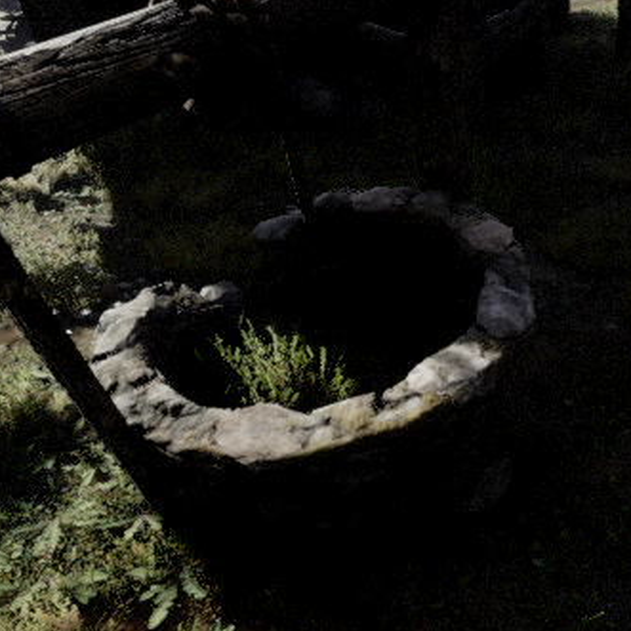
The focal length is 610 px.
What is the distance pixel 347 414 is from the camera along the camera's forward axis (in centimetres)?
213

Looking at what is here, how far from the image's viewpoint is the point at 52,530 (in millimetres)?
2596

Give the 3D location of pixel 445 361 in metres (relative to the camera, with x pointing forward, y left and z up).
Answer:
(2.20, -0.49, -0.18)

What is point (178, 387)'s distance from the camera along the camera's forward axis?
126 inches

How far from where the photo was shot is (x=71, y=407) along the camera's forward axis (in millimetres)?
3560

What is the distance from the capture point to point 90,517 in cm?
277

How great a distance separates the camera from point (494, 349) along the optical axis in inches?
89.2

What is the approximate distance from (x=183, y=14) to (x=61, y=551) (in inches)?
78.9

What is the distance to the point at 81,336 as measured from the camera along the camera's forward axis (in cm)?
430

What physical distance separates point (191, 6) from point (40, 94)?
53 cm

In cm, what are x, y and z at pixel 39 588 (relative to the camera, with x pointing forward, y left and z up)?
(243, 104, -107)

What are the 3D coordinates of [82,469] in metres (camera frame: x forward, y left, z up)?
(3.07, 1.09, -0.77)

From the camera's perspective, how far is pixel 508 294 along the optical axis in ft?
8.04

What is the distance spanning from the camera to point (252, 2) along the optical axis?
6.84ft
